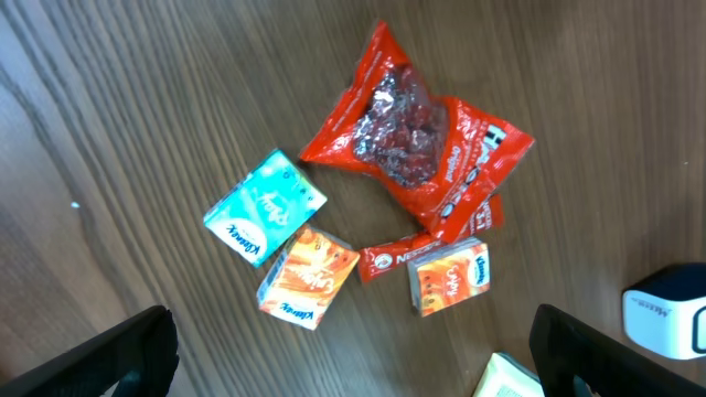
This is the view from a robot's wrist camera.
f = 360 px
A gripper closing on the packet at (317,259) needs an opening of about 5.4 cm.
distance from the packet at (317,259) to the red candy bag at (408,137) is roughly 11.6 cm
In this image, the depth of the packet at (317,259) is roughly 27.6 cm.
